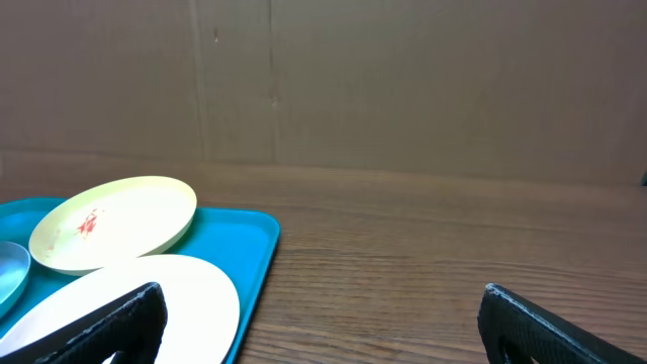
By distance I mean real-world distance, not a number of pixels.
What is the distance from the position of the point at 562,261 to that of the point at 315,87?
1.444ft

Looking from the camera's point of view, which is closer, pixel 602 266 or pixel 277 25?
pixel 602 266

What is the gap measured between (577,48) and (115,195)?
0.731 m

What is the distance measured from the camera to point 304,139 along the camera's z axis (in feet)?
2.043

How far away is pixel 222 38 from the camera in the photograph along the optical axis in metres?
0.567

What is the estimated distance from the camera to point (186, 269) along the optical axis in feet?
1.119

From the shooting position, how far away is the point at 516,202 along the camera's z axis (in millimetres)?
517

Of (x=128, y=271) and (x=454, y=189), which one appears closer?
(x=128, y=271)

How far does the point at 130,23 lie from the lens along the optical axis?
1.893ft

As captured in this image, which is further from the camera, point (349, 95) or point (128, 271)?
point (349, 95)

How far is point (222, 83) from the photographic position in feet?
1.967

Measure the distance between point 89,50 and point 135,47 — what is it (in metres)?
0.096

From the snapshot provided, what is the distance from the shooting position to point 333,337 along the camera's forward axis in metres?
0.295

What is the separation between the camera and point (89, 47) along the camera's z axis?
0.604 metres

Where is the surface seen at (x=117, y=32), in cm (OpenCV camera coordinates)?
(-36.6, -26.7, 58.7)

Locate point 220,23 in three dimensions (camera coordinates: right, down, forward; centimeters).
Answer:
(-17.0, -26.8, 55.8)

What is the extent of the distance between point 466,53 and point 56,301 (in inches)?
24.26

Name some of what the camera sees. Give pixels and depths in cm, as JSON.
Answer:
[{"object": "white plate", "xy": [198, 311], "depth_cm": 30.6}, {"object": "tray", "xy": [234, 233], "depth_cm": 43.2}, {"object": "yellow-green plate", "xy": [116, 222], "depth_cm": 43.8}]
